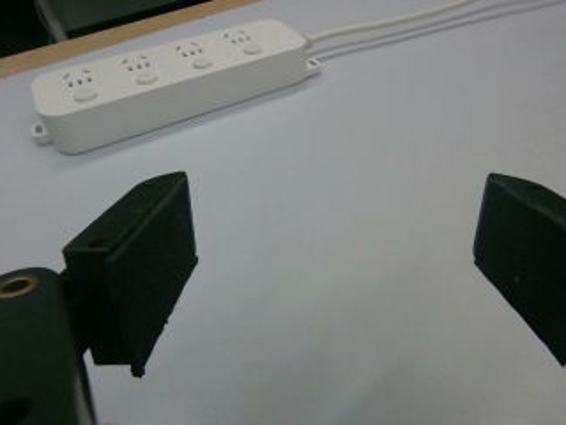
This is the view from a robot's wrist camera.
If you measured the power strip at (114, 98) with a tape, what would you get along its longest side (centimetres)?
19.5 centimetres
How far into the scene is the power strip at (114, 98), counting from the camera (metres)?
0.255 metres
